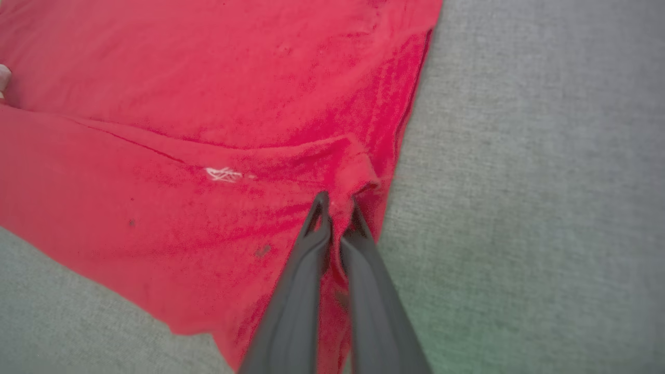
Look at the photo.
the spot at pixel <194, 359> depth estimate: 10.9 cm.
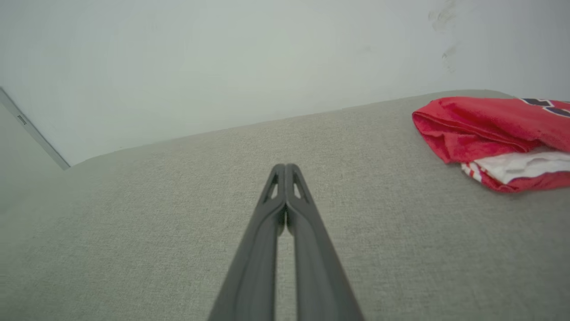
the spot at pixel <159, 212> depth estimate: 29.5 cm.
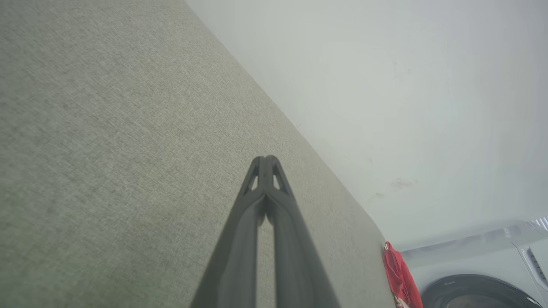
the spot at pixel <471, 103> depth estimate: 58.7 cm.
